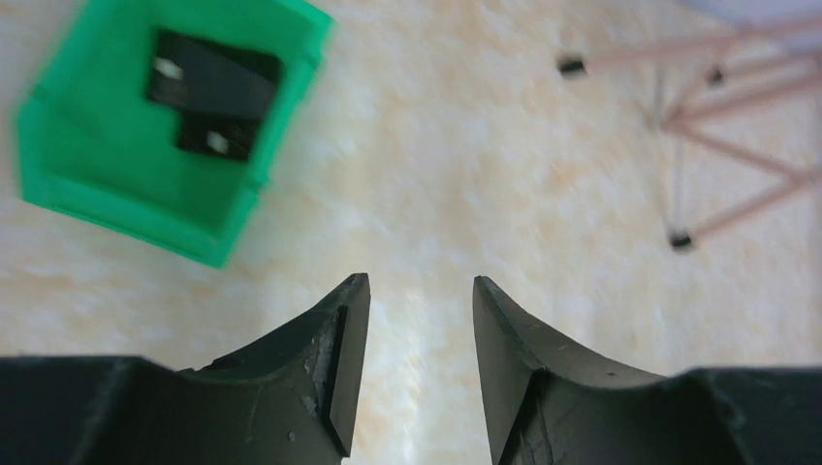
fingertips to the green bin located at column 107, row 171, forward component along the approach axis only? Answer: About 134 mm
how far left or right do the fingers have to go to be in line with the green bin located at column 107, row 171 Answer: 214 mm to the left
